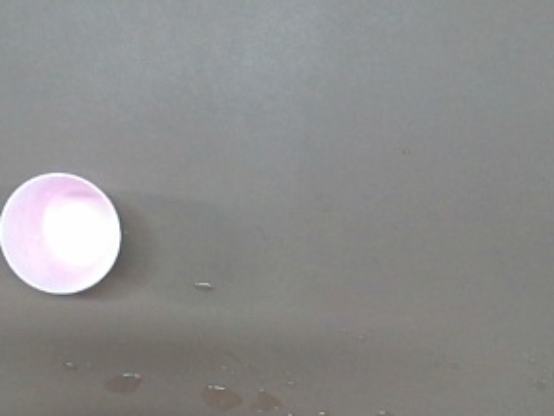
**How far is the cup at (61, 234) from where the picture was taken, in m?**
0.526 m.

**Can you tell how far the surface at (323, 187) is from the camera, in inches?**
About 21.8 in.

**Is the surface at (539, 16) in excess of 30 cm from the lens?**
Yes

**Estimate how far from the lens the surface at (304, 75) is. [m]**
It's 0.546 m away.

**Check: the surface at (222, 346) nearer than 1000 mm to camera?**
Yes

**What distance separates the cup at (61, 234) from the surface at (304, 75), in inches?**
Around 8.3 in, point to point.

